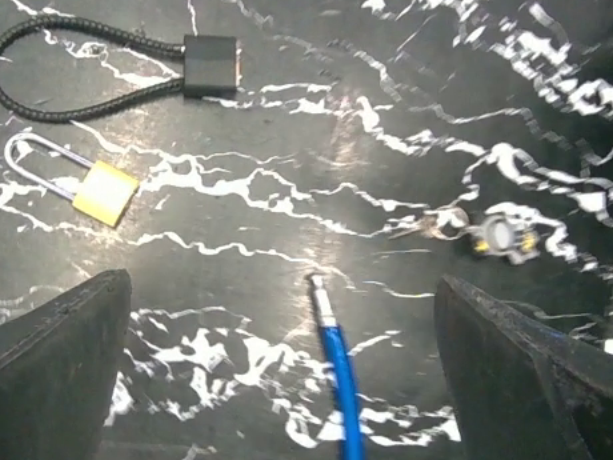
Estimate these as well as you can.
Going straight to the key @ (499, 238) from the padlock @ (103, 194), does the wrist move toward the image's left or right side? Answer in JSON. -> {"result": "right"}
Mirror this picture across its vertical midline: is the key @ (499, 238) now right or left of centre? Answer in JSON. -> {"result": "left"}
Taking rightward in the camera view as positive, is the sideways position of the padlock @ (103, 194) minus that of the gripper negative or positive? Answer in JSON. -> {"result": "negative"}
